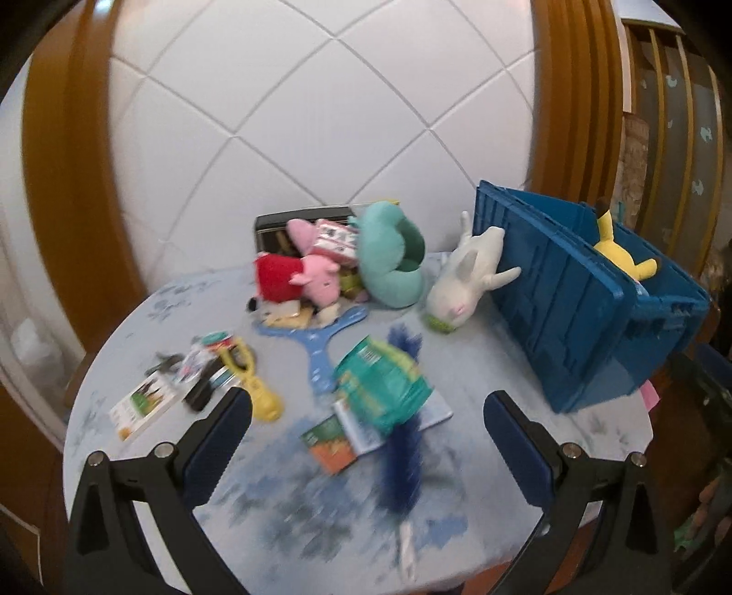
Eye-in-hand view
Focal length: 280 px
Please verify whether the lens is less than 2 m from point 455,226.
Yes
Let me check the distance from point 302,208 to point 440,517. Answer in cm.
83.1 cm
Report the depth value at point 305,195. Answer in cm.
78.1 cm
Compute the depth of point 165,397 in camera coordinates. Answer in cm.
42.1 cm
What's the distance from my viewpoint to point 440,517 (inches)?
11.5 in
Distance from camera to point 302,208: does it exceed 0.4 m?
Yes
